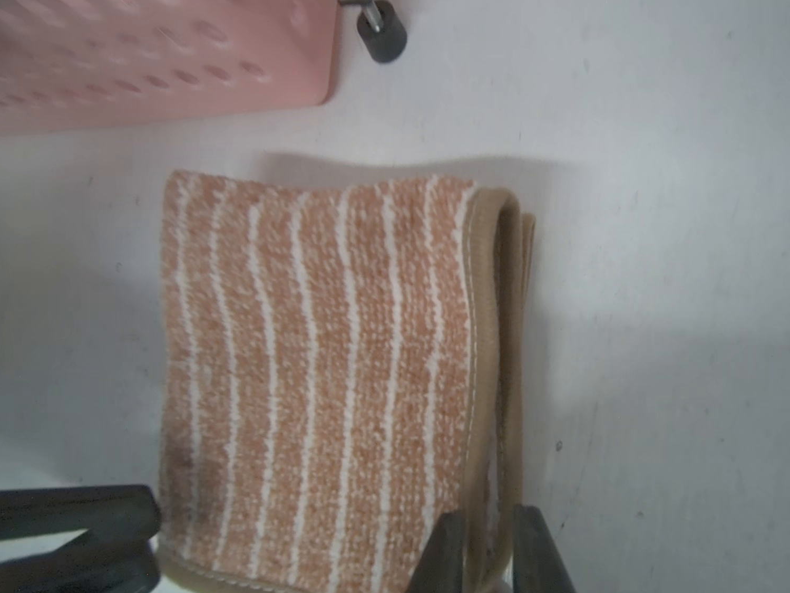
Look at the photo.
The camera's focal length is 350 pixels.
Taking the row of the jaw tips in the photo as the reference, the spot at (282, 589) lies below it.
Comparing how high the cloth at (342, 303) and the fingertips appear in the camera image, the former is higher.
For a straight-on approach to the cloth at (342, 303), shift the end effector 0.032 m left and 0.043 m up.
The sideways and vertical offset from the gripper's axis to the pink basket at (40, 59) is 0.134 m left and 0.105 m up.
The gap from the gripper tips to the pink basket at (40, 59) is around 0.186 m.
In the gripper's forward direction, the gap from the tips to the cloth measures 0.035 m.
